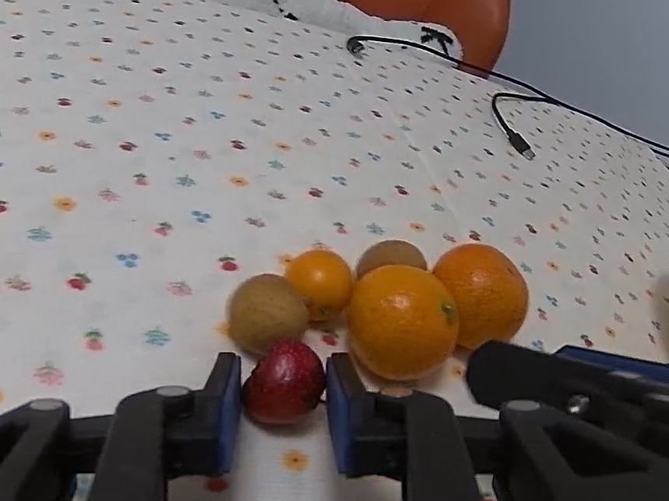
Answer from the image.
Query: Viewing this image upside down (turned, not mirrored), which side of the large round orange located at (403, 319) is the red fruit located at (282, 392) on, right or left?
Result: Right
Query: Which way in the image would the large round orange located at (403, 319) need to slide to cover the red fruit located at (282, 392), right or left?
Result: Left
